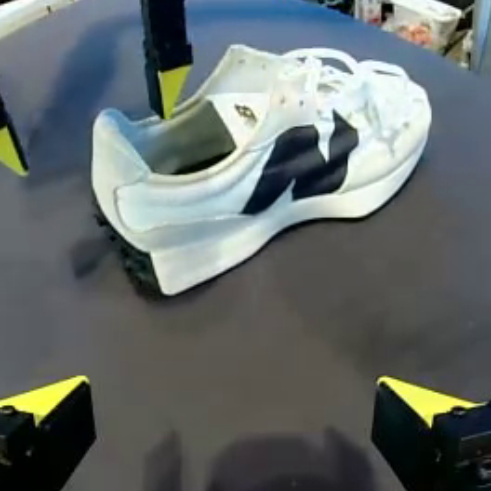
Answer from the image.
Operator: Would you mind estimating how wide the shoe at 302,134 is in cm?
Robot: approx. 12.6 cm
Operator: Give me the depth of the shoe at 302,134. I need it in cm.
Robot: approx. 23.9 cm
